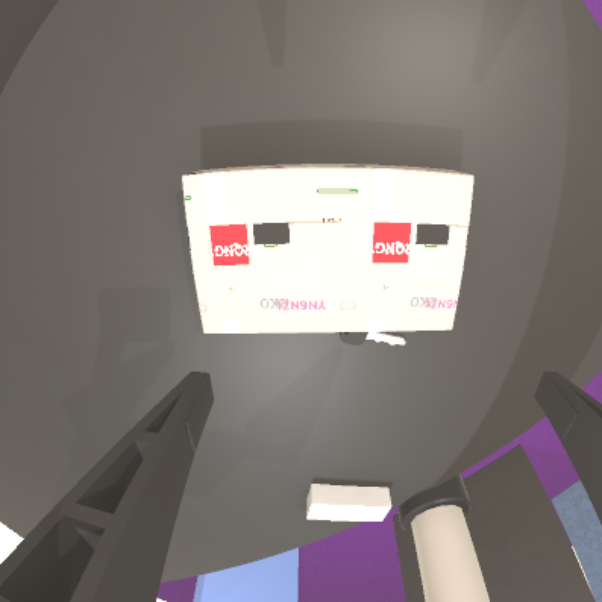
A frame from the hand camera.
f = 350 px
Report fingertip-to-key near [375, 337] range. 15.8 centimeters
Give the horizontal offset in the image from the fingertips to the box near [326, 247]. left by 1.6 centimeters
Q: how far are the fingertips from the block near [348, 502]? 28.6 centimeters
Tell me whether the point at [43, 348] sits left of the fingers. yes
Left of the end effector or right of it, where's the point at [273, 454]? left
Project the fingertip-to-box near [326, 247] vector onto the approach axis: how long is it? 10.6 centimeters
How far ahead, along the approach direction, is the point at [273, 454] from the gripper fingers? 14.8 centimeters
